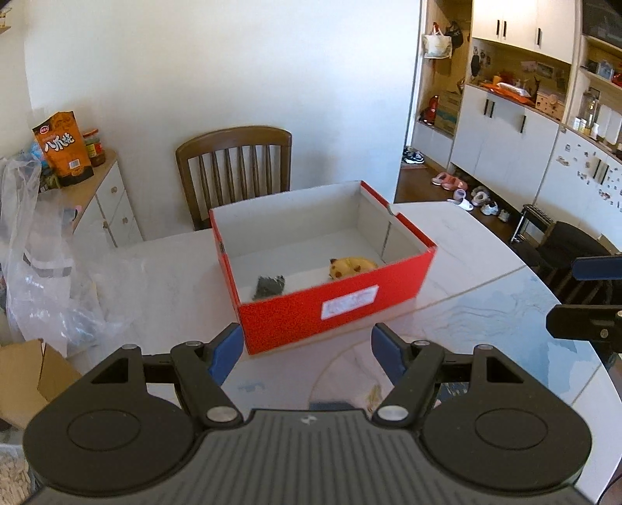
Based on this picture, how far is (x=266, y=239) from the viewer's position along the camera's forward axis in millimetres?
513

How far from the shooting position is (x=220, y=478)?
0.04 meters

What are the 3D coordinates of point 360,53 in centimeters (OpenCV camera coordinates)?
(21.1, -83.0, 94.7)

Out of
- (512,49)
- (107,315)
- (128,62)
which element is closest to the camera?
(107,315)

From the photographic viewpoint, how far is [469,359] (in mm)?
85

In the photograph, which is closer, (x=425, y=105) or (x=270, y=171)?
(x=270, y=171)

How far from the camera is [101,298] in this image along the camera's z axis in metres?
0.41

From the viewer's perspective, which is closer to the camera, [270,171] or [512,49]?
[270,171]

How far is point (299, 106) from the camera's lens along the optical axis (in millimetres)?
1045

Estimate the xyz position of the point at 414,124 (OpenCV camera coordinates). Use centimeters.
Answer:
(115.3, -145.3, 275.7)

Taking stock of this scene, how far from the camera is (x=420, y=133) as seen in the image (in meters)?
2.73

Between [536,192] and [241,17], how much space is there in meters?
2.14

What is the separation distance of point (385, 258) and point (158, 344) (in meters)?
0.40

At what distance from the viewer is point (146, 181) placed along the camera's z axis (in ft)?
3.37

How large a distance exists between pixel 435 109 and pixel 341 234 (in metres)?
2.62

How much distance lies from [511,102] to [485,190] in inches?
33.07

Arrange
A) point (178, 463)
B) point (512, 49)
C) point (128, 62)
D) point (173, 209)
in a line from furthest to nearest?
point (512, 49) → point (173, 209) → point (128, 62) → point (178, 463)

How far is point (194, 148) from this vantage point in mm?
966

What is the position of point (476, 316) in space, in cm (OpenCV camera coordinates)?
(28.0, 9.5, 42.1)

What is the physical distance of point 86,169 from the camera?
0.74 metres

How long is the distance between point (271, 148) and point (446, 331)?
967 mm

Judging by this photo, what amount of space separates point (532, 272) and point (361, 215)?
0.41 meters

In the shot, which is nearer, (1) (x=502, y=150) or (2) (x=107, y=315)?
(2) (x=107, y=315)
